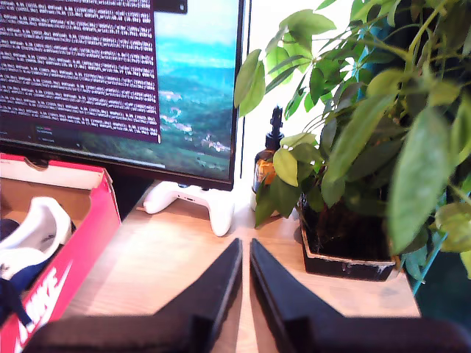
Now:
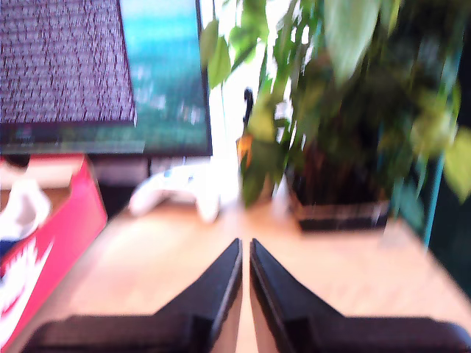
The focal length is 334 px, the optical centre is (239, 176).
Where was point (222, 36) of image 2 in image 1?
[261, 61]
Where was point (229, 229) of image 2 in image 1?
hidden
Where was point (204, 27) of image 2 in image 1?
[243, 60]
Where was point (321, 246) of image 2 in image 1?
[323, 285]
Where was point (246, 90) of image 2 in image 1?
[276, 108]
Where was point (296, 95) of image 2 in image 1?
[327, 147]
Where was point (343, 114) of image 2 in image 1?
[372, 170]
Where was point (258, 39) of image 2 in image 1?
[297, 66]
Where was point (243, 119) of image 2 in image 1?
[267, 137]
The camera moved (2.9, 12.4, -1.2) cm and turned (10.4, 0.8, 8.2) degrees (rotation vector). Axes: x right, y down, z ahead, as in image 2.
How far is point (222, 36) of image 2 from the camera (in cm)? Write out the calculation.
Match in image 1: (261, 61)
Lens distortion: small
With the camera's turn undone = (261, 61) rotated by (-10.4, -0.8, -8.2) degrees = (244, 124)
Shift in y = 124 − 36 = 88 px
Pixels from centre = 124 − 176 = -52 px
Depth = (focal length × move down − pixels from centre × move ahead) ÷ shift = (334 × 12.4 − (-52) × (-1.2)) ÷ 88 = (4141.6 − 62.4) ÷ 88 = 4079.2 ÷ 88 = 46.4 cm
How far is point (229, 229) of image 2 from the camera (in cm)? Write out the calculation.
Match in image 1: hidden, so can't triangulate
Depth by eye ≈ 50.5 cm
